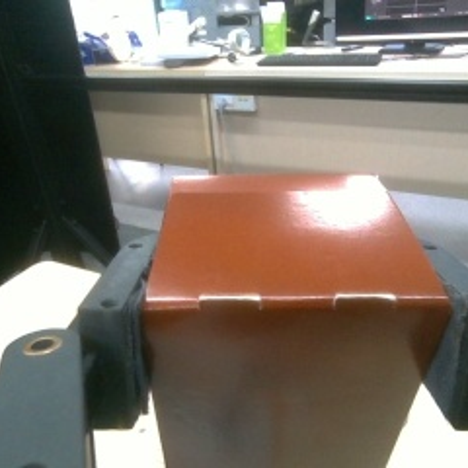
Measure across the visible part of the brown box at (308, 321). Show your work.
Physical size ≈ 5.4 cm
Endpoints: (145, 321), (445, 321)
Size in pixels = 445 − 145 = 300 px
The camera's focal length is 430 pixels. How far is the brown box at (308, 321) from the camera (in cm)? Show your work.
Depth = focal length × physical size ÷ size in pixels = 430 × 5.4 ÷ 300 = 7.7 cm
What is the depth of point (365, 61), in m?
1.435
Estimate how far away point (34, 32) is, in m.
1.211
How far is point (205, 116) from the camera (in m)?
1.648
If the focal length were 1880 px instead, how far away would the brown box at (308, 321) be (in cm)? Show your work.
Depth = focal length × physical size ÷ size in pixels = 1880 × 5.4 ÷ 300 = 33.8 cm
